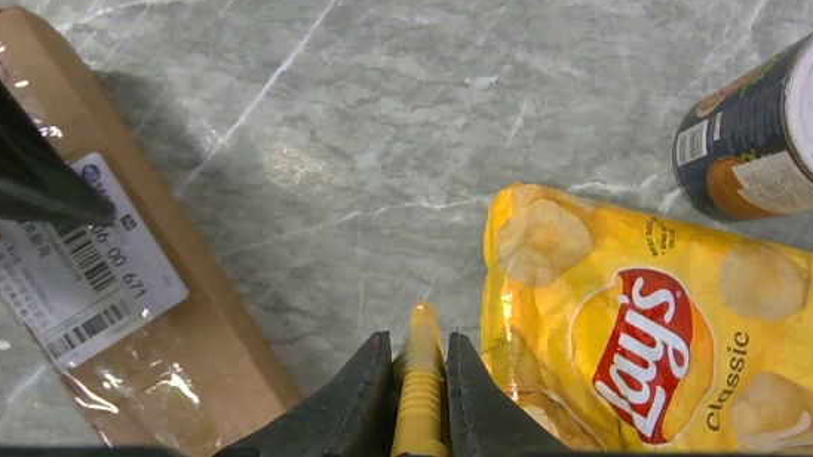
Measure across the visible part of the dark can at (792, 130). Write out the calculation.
Actual span ≈ 6.7 cm
Edge pixels: (784, 50), (801, 211)
Span in the image = √((801 - 784)² + (211 - 50)²) = 162 px
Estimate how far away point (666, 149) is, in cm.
32.4
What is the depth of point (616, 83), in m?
0.323
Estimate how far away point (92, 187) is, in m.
0.238
